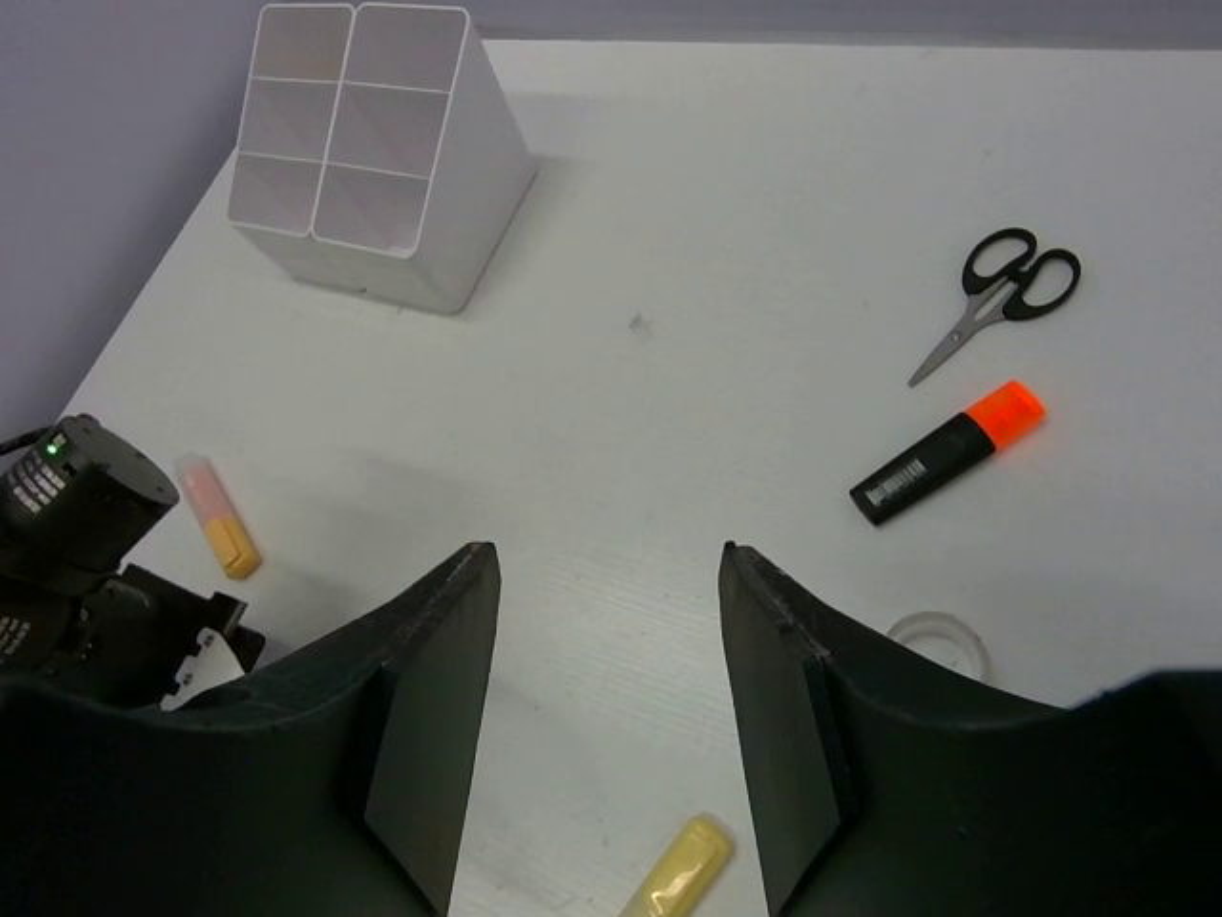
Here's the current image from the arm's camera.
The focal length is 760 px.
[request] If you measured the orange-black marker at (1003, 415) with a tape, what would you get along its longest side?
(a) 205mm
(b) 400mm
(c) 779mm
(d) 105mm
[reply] (d)
